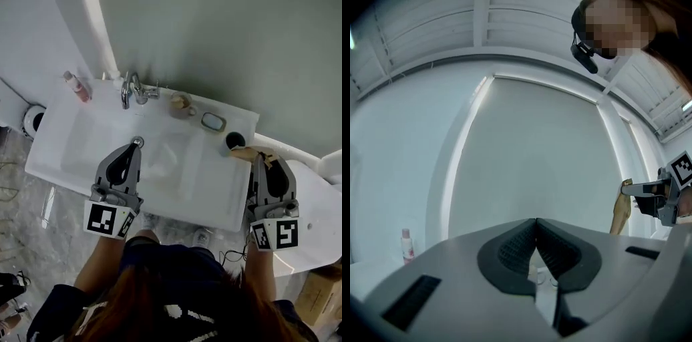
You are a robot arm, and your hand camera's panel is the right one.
Prompt: At what distance from the camera does the point at (604,91) appear in cm? Leave out the unit.
Response: 109.2

Prompt: Compute the depth of the point at (615,167) in camera coordinates. Give it in cm. Leave out the unit.
Response: 83.8

Prompt: What's the camera depth reading for the point at (617,206) in cm? Leave out the unit.
Response: 18.9

Prompt: Is the separation between the point at (554,95) and the camera under 50 cm?
Response: no

Prompt: Looking at this photo, what's the depth of the point at (558,128) in cm? Leave out the unit.
Response: 87.2

Prompt: I want to know how far the point at (604,91) is from the point at (617,206). Give it in cm. Leave out the unit.
Response: 205.8

Prompt: Give an estimate of the distance between the point at (600,198) and the point at (554,95). Give it in cm. Leave out the unit.
Response: 131.9

Prompt: How far into the scene is the point at (506,208), counting from the camera in cm? Leave out the unit.
Response: 59.4

